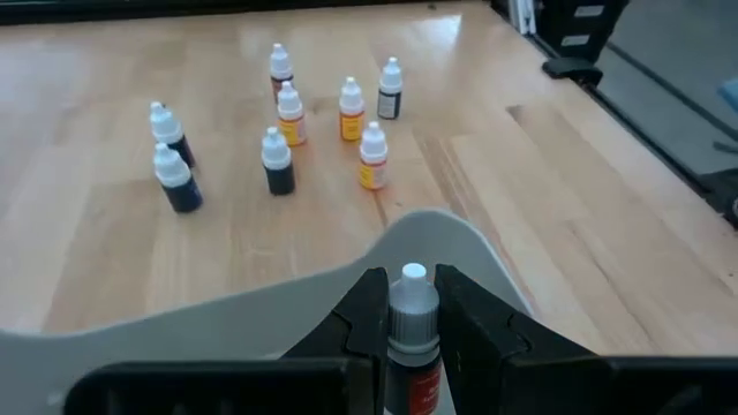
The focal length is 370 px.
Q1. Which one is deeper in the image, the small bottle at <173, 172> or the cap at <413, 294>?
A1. small bottle

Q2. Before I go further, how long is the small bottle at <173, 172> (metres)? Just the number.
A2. 0.045

